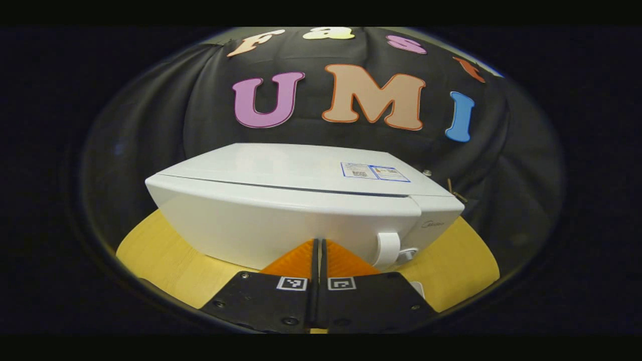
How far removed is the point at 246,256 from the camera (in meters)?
0.182

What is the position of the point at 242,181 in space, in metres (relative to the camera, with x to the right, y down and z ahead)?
(-0.078, -0.003, 0.147)

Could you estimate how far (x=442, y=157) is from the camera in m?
0.479

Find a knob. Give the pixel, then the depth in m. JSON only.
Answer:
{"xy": [409, 254], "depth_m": 0.170}

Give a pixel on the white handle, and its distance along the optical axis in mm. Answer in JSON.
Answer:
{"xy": [387, 249], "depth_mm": 126}

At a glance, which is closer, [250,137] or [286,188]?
[286,188]

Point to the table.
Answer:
(165, 255)

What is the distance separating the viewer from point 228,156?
233mm

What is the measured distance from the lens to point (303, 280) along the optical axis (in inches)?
2.83

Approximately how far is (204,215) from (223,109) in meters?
0.656

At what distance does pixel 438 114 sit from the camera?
41.9 cm

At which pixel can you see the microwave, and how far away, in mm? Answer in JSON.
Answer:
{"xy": [281, 210], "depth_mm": 122}

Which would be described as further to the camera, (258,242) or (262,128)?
(262,128)

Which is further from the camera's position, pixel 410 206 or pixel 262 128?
pixel 262 128

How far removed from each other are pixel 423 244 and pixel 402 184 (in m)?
0.103

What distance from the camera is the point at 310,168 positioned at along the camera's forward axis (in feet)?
0.646

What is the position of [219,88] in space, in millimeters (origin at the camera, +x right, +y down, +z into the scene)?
(-461, -489, 495)

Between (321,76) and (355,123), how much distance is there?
235mm

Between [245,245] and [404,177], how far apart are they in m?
0.226

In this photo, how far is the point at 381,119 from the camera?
19.47 inches

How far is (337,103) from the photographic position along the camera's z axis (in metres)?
0.488
